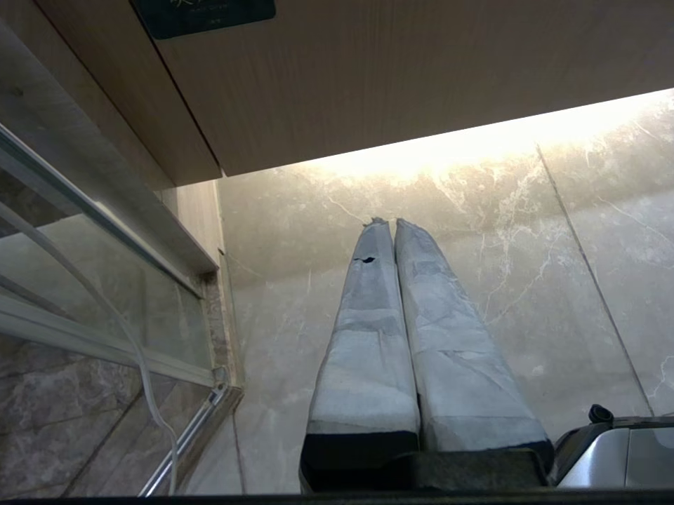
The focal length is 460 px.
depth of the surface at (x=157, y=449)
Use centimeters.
60 centimeters

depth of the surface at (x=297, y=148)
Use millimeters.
533 millimeters

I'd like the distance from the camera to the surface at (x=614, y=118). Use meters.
0.81 meters

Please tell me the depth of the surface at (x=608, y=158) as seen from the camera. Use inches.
31 inches

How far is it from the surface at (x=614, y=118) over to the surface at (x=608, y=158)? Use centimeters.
9 centimeters

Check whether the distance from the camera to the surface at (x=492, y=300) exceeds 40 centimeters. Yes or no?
yes

